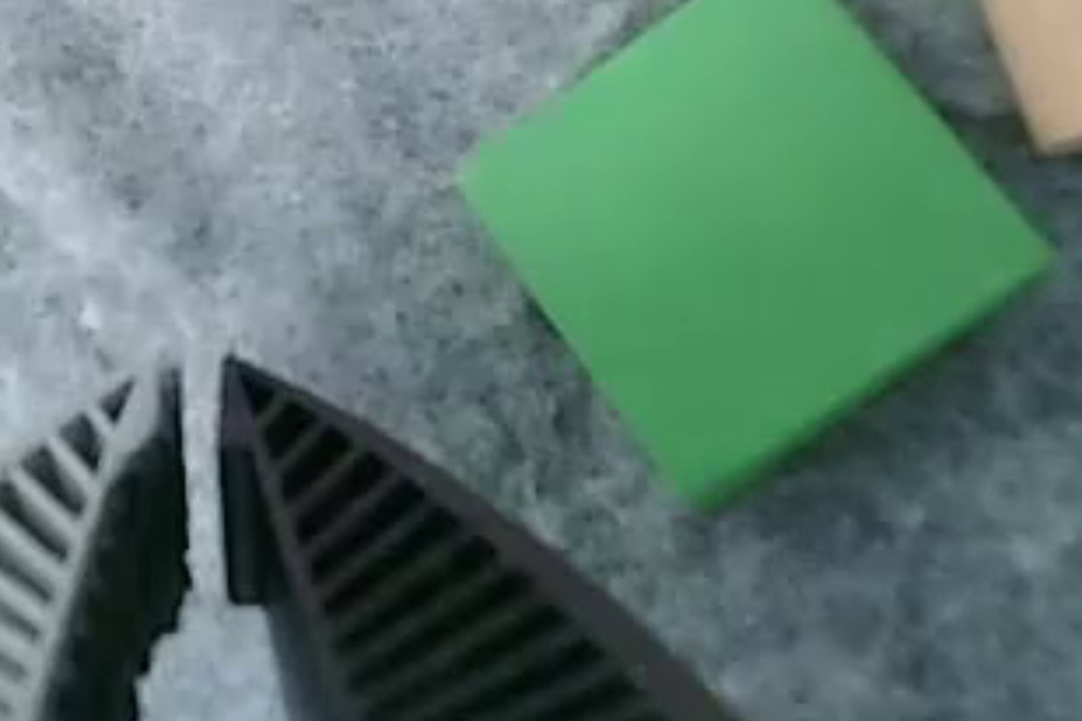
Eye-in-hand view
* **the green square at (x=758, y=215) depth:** 12.6 centimetres.
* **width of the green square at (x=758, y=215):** 3.4 centimetres.
